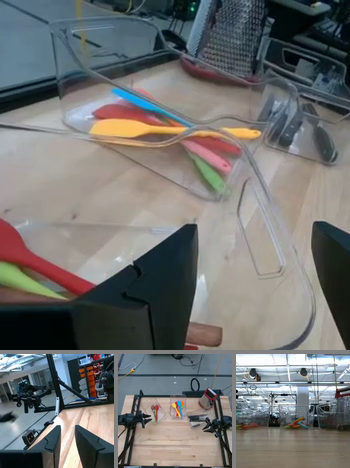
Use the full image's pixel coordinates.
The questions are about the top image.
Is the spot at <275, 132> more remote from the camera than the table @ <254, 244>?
Yep.
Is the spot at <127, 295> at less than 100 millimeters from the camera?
Yep.
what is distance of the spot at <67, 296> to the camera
Approx. 21.3 centimeters.
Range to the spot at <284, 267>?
Approx. 28.1 centimeters.
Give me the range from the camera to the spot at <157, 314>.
Approx. 6.5 centimeters.
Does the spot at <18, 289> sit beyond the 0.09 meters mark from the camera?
Yep.
